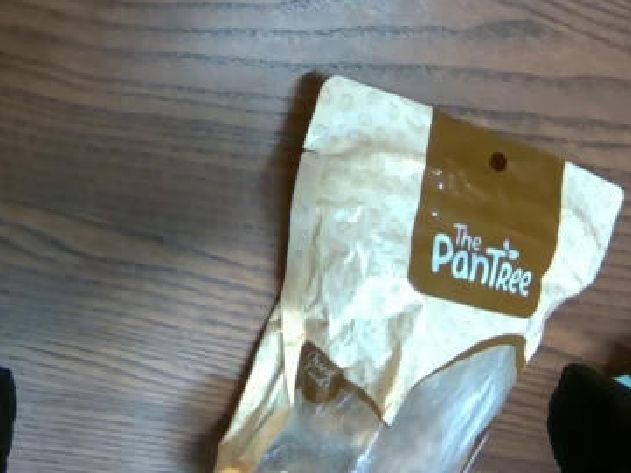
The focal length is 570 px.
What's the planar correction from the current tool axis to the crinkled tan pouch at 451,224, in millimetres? Right: 63 millimetres / down: 29 millimetres.
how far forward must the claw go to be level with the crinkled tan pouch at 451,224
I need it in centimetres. Approximately 10.6 centimetres.
